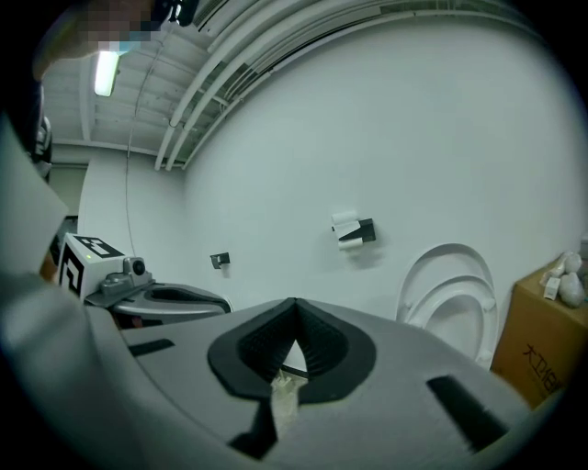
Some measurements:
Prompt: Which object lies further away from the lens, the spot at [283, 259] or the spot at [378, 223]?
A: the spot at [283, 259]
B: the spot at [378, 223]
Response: A

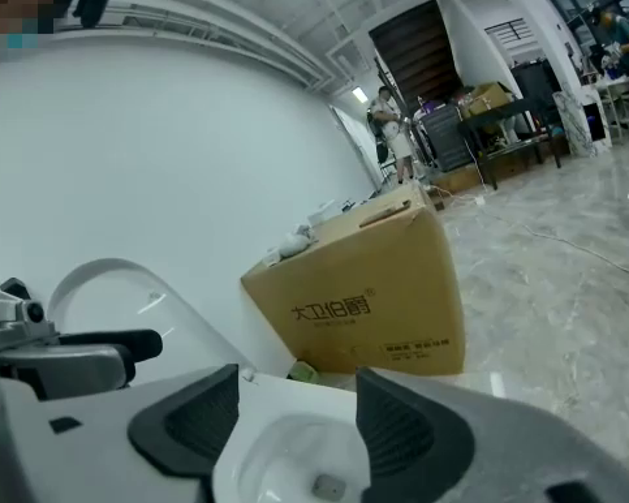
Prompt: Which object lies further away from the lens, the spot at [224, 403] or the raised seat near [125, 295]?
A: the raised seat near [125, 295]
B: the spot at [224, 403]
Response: A

